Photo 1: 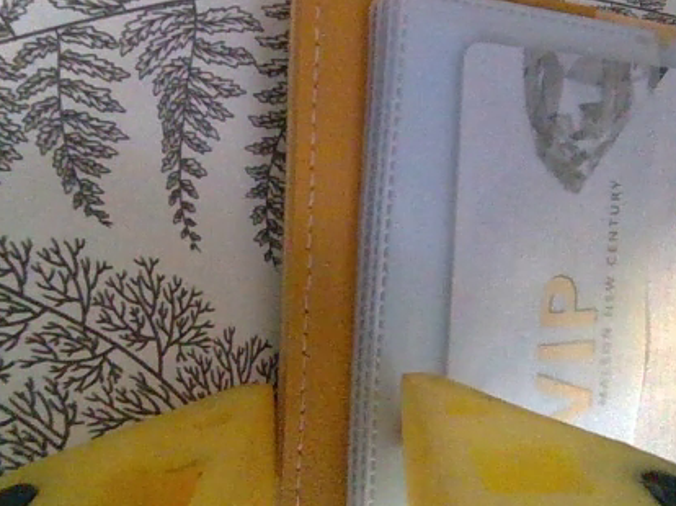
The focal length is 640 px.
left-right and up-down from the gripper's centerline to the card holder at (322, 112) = left by 2 mm / up by 40 mm
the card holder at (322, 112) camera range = 91 mm
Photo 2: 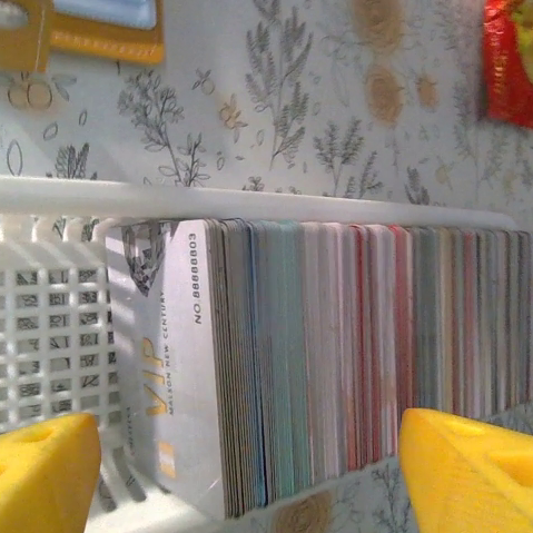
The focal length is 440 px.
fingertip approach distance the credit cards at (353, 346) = 49 mm
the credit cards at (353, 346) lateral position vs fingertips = right by 35 mm
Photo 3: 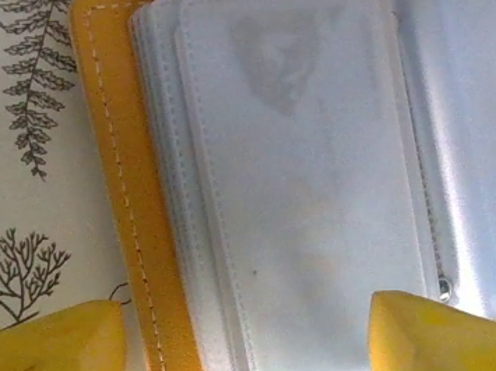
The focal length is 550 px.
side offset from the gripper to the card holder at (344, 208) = right by 23 mm
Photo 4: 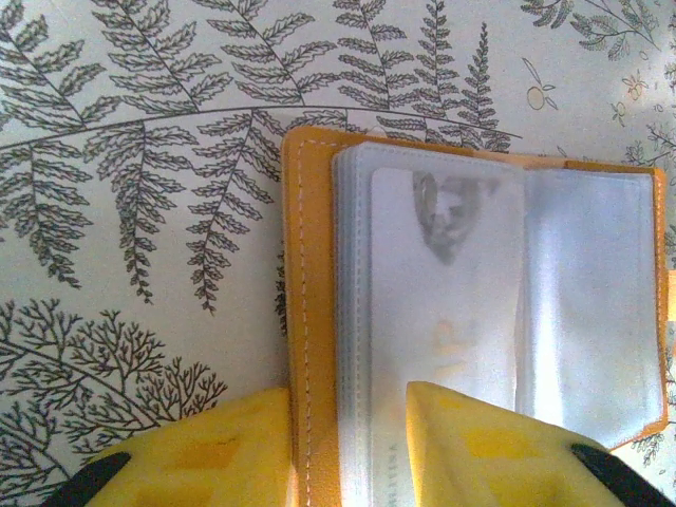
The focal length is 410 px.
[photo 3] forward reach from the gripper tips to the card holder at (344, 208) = 34 mm
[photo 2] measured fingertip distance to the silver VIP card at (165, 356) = 47 mm
